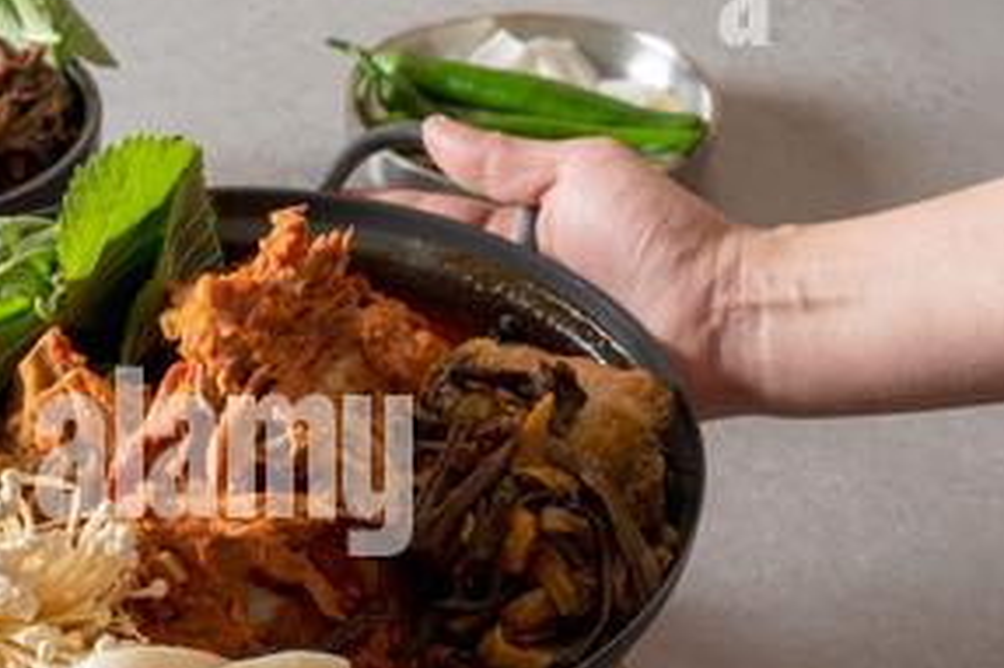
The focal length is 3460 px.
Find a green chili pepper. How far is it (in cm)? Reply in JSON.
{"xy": [508, 92], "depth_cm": 139.1}
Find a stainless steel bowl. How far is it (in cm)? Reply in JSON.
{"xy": [547, 26], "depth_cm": 144.5}
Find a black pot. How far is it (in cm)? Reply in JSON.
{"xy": [425, 281], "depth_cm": 111.6}
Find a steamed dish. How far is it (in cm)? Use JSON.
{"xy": [169, 487], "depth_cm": 101.4}
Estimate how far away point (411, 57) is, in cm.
140.4
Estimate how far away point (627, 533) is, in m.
1.02
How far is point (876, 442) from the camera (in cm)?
127.9
